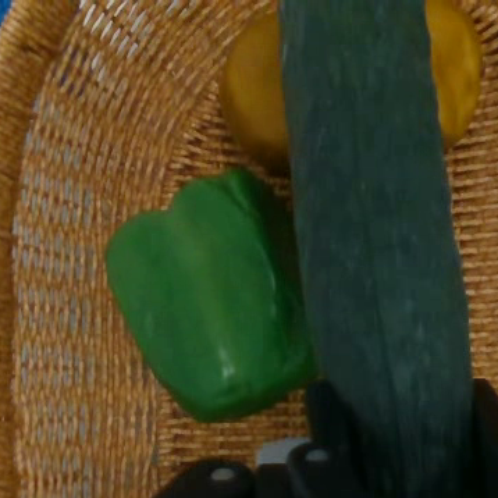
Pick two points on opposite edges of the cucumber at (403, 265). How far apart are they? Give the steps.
Real size ~ 3.4 cm
Edge pixels: (302, 278), (459, 259)
Size in the image = sqrt((459 - 302)**2 + (278 - 259)**2) = 158 px
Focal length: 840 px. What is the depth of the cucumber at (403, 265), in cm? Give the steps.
Distance = focal length * real size / size in the image = 840 * 3.4 / 158 = 18.1 cm
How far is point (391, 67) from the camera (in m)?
0.183
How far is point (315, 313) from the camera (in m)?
0.184
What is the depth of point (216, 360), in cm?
27.3
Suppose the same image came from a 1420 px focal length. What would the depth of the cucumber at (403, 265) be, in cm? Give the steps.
Distance = focal length * real size / size in the image = 1420 * 3.4 / 158 = 30.6 cm
